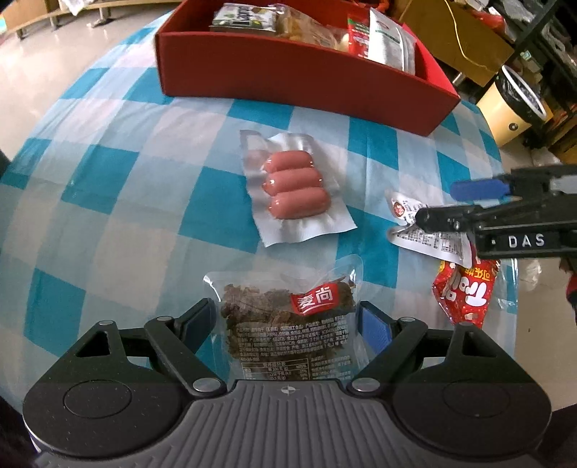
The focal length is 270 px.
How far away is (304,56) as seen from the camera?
0.567 feet

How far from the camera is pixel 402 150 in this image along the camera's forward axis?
0.789 ft

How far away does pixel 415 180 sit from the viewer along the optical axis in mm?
231

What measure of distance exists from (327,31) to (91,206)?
298 mm

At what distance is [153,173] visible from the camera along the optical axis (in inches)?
6.96

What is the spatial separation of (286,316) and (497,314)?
0.24m

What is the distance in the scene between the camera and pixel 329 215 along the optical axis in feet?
0.62

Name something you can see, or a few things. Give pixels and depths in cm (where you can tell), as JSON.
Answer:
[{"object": "red box", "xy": [289, 76], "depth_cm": 19.2}, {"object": "red packet", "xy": [465, 292], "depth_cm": 19.2}, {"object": "yellow bin", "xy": [516, 104]}, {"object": "checked cloth", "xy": [137, 216], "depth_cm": 16.5}]

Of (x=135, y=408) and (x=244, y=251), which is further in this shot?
(x=244, y=251)

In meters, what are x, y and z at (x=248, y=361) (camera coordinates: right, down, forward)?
(-0.021, 0.062, 0.132)

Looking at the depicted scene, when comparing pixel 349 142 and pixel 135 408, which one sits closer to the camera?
pixel 135 408

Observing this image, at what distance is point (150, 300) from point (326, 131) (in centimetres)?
19.4

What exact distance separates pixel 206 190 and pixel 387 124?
192 millimetres

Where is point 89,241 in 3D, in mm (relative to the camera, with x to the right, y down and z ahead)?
(-139, -2, 152)

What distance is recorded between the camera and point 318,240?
0.621 ft

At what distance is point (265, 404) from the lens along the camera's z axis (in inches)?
2.12

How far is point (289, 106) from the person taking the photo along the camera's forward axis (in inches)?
8.82

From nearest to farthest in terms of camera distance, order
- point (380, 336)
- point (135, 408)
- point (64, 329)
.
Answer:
point (135, 408)
point (380, 336)
point (64, 329)
